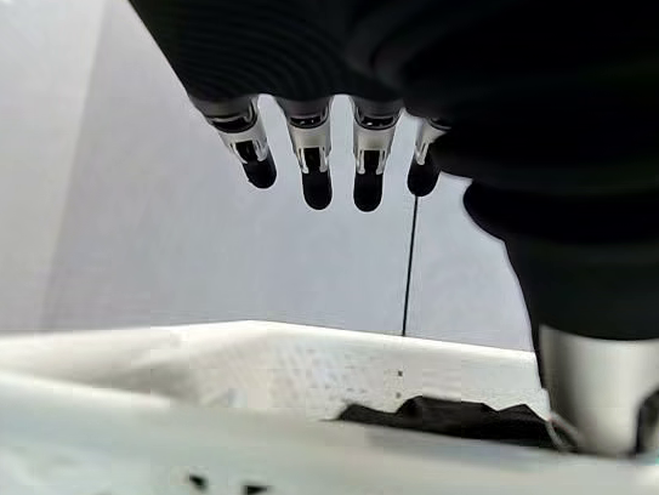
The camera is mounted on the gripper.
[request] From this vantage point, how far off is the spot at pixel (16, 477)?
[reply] approx. 0.075 m
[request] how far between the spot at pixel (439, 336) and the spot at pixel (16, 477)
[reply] approx. 0.469 m
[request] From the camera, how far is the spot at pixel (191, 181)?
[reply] approx. 0.809 m
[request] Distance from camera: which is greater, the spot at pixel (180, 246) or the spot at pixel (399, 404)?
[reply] the spot at pixel (180, 246)
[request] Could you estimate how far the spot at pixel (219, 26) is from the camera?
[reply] approx. 0.059 m
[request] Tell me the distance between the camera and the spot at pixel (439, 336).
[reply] approx. 0.490 m
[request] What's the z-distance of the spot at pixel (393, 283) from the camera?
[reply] approx. 0.540 m
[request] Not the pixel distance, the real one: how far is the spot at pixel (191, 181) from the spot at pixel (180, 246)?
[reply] approx. 0.139 m
